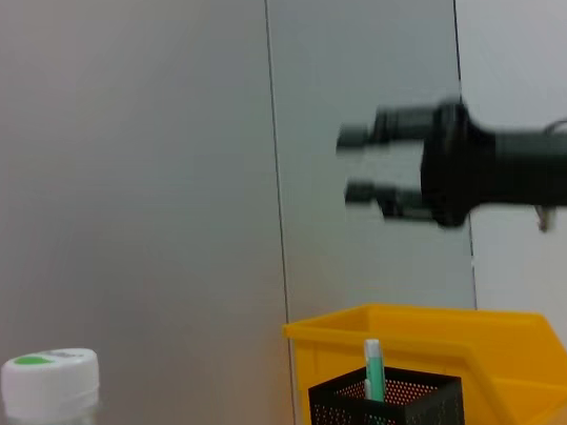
The surface at (326, 196) and the surface at (88, 294): which one is nearer to the camera? Answer: surface at (88, 294)
The surface at (410, 287) and the surface at (103, 314): which one is nearer to the camera? Answer: surface at (103, 314)
The surface at (201, 21) and the surface at (538, 256): which one is nearer to the camera? Answer: surface at (201, 21)
